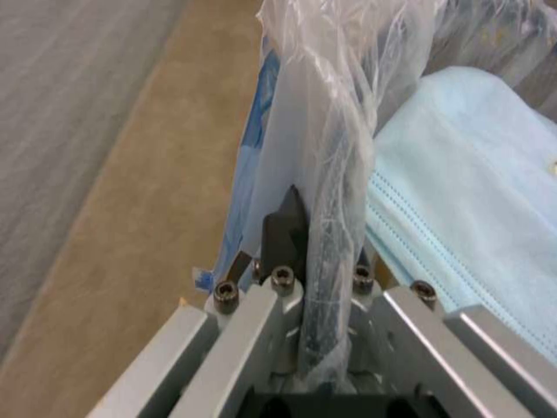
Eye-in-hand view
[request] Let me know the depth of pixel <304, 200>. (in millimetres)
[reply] 124 millimetres
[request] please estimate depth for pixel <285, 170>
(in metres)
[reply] 0.138 metres
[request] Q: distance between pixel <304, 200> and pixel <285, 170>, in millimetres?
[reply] 20 millimetres
